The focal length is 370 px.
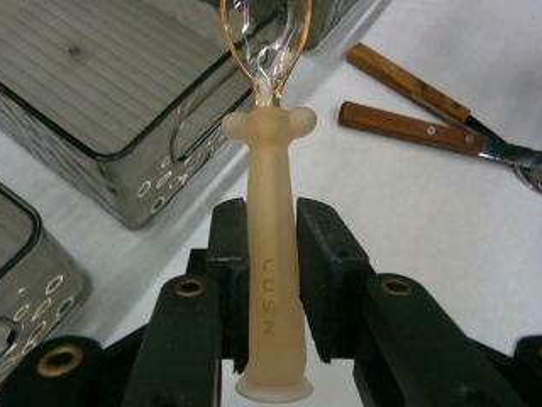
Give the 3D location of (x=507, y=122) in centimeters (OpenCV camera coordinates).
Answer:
(17.7, -6.1, 29.1)

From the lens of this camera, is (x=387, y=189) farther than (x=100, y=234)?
Yes

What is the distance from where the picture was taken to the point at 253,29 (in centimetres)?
9.8

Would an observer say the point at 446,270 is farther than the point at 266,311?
Yes

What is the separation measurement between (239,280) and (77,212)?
0.167m

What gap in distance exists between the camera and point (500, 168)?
0.886 ft

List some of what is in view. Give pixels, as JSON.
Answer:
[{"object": "clear-bowled spoon", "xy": [268, 255]}]

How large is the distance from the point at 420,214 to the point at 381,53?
0.469 ft

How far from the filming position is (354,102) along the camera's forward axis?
0.848 ft

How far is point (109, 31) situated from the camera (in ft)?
0.868

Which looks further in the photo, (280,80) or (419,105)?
(419,105)

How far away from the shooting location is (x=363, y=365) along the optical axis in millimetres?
73

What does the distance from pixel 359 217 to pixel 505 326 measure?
0.099 m

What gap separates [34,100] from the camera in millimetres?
227

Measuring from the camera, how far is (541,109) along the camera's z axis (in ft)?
0.997

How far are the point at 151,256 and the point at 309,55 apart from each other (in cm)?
19.6

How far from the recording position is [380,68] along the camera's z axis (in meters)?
0.282

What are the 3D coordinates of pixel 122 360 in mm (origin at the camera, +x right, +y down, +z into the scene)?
(-25, 27, 61)
